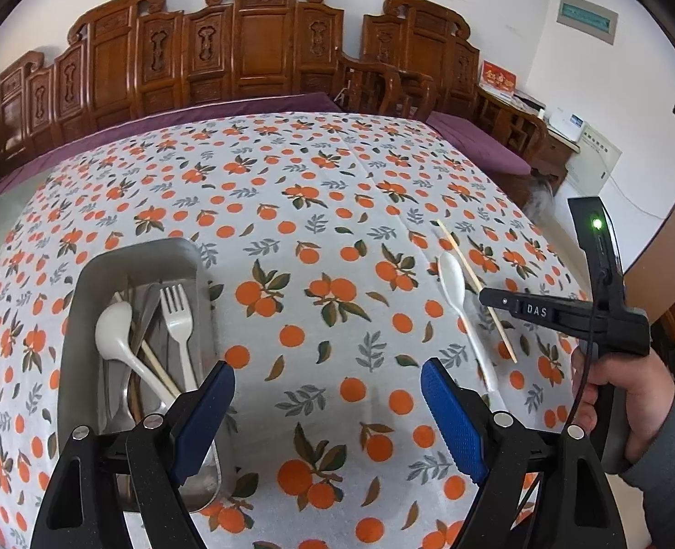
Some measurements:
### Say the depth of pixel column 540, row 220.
Looks like 144.8 centimeters.

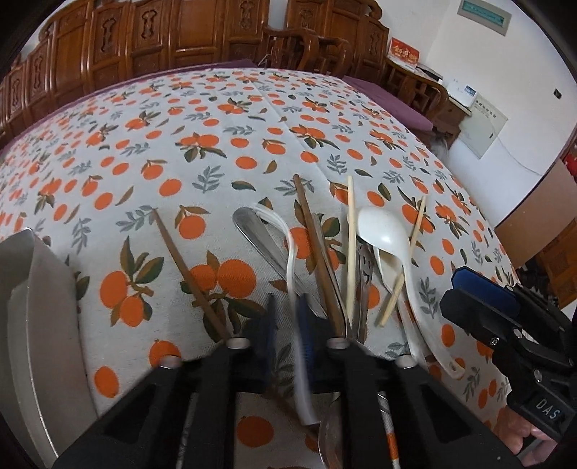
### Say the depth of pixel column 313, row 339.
Looks like 8.3 centimeters.

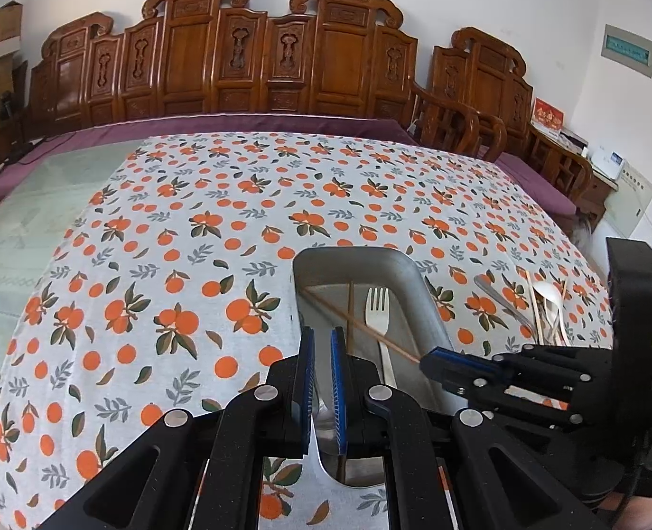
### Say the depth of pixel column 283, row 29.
Looks like 96.7 centimeters.

